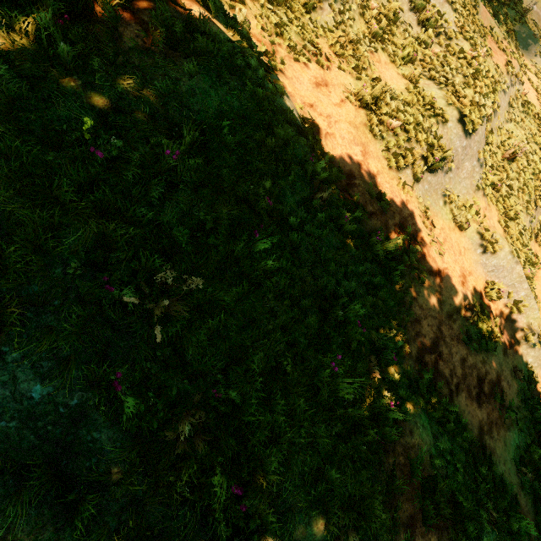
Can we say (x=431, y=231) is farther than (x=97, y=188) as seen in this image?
Yes

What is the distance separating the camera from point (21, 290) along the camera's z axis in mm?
2197

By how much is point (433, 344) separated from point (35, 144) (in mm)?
7322

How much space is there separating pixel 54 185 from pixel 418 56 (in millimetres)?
12082

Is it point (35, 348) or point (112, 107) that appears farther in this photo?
point (112, 107)

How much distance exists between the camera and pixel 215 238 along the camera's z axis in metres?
2.99

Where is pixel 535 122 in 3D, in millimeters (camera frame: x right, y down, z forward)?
(12767, -7106, 13031)

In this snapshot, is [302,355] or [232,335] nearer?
[232,335]

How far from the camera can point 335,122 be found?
6684 millimetres

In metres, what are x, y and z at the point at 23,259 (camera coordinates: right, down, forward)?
(-2.03, -0.09, 2.22)

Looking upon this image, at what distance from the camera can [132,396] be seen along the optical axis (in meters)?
2.34

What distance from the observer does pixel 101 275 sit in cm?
236

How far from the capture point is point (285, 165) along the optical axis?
4.16m

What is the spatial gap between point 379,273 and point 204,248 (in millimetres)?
4101

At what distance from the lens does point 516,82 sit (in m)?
12.9

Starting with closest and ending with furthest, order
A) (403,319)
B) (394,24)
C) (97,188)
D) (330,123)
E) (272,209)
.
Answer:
(97,188) → (272,209) → (403,319) → (330,123) → (394,24)

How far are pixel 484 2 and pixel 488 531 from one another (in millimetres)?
23688

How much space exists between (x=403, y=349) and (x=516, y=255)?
22.9ft

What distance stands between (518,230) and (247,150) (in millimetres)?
12791

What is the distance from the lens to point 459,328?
6.95 metres

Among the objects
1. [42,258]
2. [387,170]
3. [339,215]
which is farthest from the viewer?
[387,170]

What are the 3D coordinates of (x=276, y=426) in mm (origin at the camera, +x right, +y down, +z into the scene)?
(65, 1589, 2756)

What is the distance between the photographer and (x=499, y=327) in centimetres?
837
